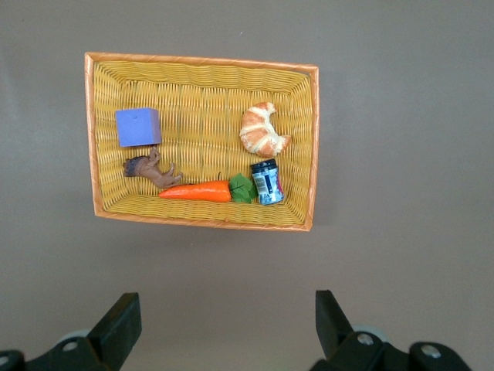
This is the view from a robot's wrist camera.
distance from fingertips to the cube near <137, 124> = 42.9 cm
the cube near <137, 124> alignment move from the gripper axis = 17.7 cm left / 12.6 cm up
